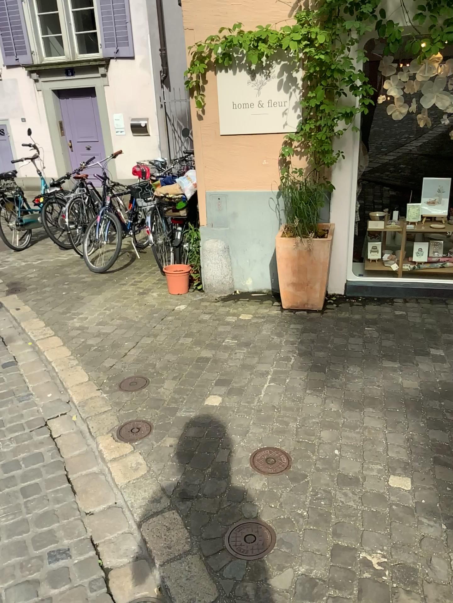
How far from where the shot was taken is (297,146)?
12.9 ft

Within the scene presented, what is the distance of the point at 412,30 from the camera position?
337cm

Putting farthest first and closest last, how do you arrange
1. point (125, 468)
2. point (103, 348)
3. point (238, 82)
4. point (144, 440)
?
point (238, 82), point (103, 348), point (144, 440), point (125, 468)

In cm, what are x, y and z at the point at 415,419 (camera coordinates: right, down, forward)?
(96, 63, 253)

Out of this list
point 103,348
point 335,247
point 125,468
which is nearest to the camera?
point 125,468

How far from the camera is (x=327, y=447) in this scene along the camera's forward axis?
232 centimetres

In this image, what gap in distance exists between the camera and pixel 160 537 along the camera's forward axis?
188 cm

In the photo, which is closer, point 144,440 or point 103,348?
point 144,440

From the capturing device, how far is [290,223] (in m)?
3.74

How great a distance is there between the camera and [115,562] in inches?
72.6

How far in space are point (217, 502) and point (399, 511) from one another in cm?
71

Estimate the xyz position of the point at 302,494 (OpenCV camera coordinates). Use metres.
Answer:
(0.31, 0.81, 2.03)

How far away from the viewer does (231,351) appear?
11.0 feet

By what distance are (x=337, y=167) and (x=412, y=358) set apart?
5.28 feet

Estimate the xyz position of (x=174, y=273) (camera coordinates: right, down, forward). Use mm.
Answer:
(-462, -197, 4555)

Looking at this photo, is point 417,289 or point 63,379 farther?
point 417,289

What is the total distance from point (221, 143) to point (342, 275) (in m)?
1.49

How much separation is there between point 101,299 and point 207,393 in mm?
2001

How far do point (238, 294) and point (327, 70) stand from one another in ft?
6.39

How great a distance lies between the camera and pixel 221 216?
4312mm

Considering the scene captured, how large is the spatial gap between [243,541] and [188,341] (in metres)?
1.85

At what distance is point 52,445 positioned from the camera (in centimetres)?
255

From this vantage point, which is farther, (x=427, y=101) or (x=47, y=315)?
(x=47, y=315)
